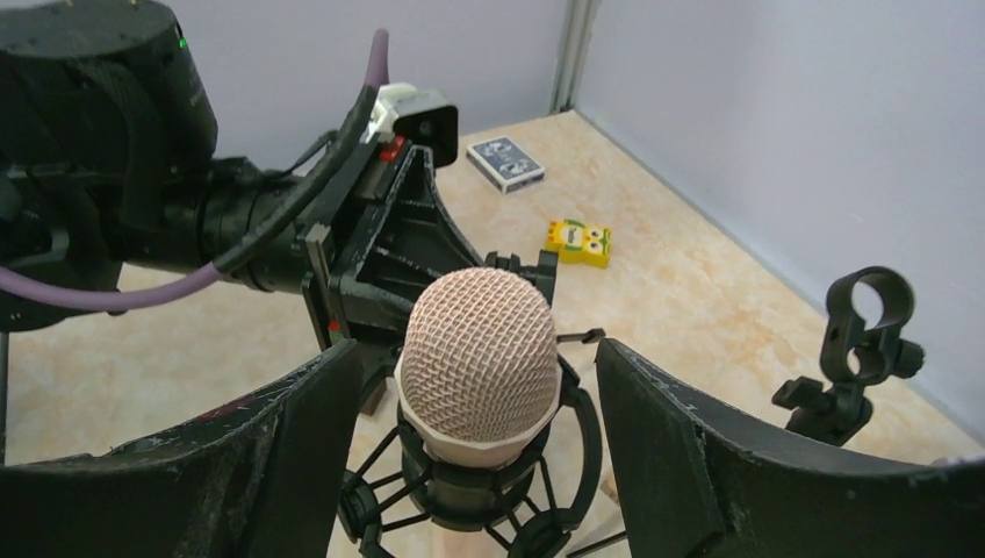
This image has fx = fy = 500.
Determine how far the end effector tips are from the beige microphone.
1.8 centimeters
